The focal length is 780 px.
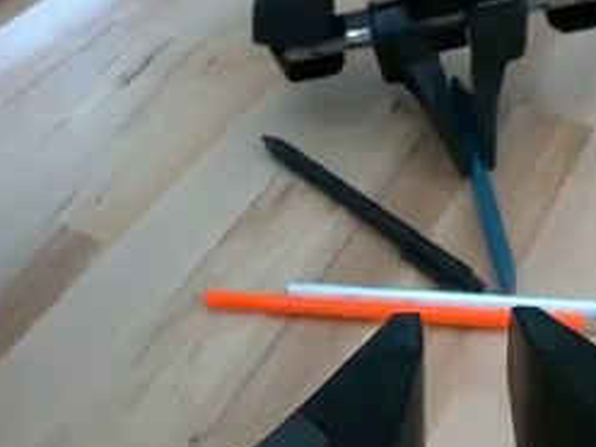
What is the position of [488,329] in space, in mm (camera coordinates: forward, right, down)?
(322, 80, 44)

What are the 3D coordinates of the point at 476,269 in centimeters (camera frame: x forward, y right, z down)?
(34.4, 8.0, 2.0)

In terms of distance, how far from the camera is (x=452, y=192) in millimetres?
378

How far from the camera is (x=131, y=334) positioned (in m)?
0.34

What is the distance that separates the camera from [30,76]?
48.4 centimetres

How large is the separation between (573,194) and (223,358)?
0.18m

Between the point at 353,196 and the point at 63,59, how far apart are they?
0.733 ft

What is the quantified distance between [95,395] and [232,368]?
2.18 inches

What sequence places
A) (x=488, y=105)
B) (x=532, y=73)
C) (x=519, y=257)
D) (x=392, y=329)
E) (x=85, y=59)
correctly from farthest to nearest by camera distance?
(x=85, y=59) → (x=532, y=73) → (x=488, y=105) → (x=519, y=257) → (x=392, y=329)

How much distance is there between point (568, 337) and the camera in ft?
0.30

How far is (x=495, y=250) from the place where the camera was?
34.1cm

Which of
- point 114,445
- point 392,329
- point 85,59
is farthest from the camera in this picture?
point 85,59

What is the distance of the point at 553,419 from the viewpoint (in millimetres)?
81

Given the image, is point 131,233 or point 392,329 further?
point 131,233

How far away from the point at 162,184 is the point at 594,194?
21.5 cm

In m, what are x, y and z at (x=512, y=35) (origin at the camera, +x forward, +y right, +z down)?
(0.377, 0.107, -0.093)

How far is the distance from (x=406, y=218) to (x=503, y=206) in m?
0.05

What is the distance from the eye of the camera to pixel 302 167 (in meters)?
0.39

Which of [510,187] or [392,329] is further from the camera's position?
[510,187]

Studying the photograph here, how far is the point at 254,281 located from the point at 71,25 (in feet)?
0.84

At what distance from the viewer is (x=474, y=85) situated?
37.1 cm

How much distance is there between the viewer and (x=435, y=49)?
1.250 ft

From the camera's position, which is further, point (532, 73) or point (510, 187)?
point (532, 73)
